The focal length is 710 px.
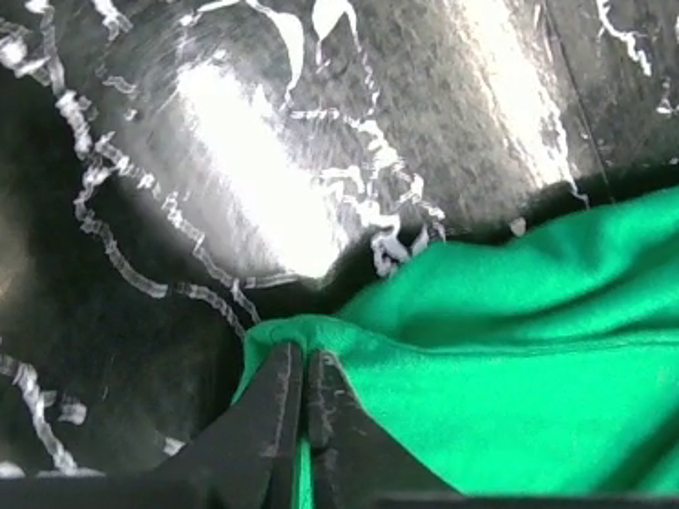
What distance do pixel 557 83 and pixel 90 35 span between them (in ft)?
0.364

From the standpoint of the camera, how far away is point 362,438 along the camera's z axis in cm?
9.4

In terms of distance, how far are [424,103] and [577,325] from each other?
0.067 metres

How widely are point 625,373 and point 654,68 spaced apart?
82mm

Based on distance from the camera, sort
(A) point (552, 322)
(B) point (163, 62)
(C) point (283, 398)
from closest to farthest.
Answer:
1. (C) point (283, 398)
2. (B) point (163, 62)
3. (A) point (552, 322)

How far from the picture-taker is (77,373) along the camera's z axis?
15.6cm

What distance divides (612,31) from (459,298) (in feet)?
0.257

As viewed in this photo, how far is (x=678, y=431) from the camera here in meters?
0.212

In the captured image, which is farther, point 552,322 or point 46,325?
point 552,322

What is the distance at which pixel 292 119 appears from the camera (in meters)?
0.158

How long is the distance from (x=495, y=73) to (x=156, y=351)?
104mm

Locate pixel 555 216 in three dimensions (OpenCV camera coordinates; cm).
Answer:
(5.7, -1.0, 19.0)

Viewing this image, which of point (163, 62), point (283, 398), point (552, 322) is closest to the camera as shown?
point (283, 398)

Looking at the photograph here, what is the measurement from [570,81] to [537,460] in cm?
10.4

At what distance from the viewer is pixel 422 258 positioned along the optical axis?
16.6 centimetres

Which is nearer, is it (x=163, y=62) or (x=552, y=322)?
(x=163, y=62)

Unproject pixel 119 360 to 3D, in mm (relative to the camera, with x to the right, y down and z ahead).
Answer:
(-50, 24, 159)

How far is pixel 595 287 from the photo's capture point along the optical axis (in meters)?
0.180

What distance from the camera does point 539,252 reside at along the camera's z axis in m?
0.174

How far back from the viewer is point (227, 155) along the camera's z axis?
0.510 feet

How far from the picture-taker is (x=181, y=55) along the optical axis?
0.147 metres

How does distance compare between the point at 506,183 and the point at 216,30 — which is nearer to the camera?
the point at 216,30

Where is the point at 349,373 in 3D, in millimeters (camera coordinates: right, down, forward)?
(2, 27, 163)
